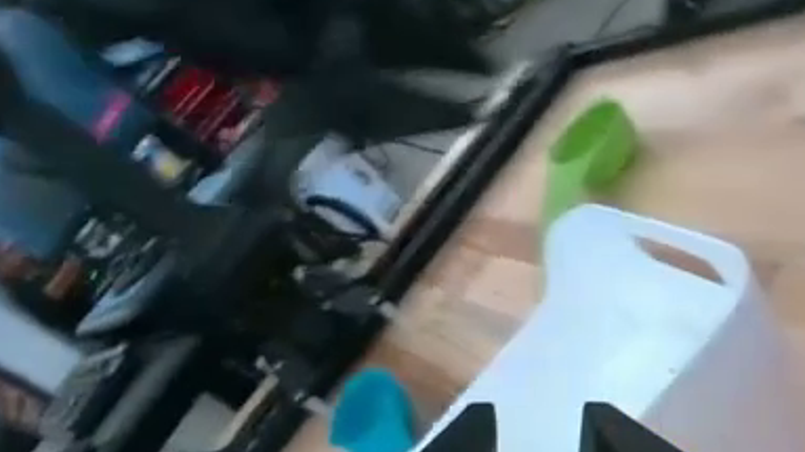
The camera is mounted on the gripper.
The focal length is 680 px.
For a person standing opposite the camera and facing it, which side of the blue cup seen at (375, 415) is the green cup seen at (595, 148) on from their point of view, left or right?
left

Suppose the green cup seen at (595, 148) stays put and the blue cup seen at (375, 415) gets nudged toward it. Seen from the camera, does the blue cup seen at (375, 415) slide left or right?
right

